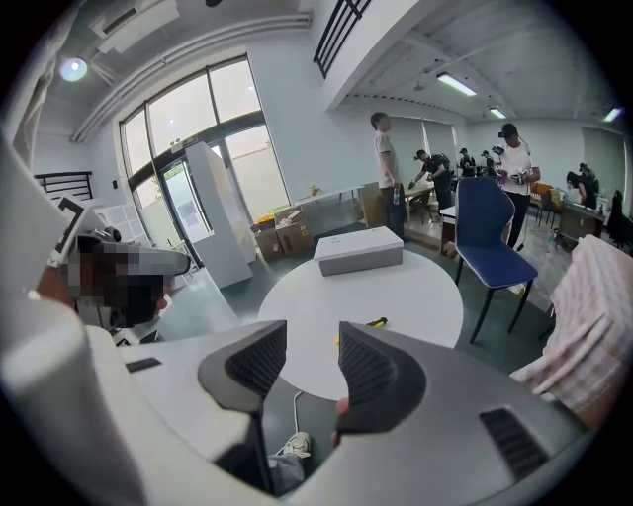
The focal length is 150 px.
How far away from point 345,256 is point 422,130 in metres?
4.821

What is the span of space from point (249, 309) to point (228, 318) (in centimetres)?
24.7

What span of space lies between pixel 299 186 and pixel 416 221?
257.1 centimetres

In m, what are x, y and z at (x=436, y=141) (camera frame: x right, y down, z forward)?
(3.416, -3.056, 2.922)

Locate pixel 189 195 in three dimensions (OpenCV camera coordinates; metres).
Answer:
(-2.640, -1.170, 2.495)

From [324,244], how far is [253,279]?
177.2cm

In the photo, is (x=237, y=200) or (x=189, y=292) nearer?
(x=189, y=292)

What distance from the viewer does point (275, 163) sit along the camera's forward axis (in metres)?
2.703

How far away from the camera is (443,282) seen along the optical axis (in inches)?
11.02

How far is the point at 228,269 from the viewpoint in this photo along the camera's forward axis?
190.7 centimetres

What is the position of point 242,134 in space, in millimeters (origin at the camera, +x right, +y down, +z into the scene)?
(-1427, -2301, 2357)

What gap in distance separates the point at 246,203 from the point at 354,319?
3211mm

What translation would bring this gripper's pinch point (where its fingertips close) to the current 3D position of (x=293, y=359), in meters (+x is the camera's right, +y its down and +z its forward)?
(-0.031, 0.142, 0.125)

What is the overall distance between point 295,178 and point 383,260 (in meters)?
2.688

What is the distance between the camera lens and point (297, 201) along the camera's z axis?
109.62 inches

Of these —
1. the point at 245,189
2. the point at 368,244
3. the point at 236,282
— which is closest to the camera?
the point at 368,244

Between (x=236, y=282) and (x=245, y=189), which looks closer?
(x=236, y=282)

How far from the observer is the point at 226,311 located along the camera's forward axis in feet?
4.842

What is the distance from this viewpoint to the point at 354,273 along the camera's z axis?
421 mm

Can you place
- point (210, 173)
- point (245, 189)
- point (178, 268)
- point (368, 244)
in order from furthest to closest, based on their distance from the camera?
point (245, 189), point (210, 173), point (368, 244), point (178, 268)

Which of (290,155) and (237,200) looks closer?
(290,155)

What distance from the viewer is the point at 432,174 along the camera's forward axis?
2142 millimetres

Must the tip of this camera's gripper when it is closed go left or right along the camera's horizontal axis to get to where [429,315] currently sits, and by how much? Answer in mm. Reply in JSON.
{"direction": "right", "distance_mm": 222}

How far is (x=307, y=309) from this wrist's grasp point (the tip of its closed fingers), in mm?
249

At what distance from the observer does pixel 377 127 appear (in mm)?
1321

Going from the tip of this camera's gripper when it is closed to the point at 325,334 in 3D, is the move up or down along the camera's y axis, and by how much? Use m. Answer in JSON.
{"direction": "down", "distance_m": 0.109}

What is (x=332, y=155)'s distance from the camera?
8.471ft
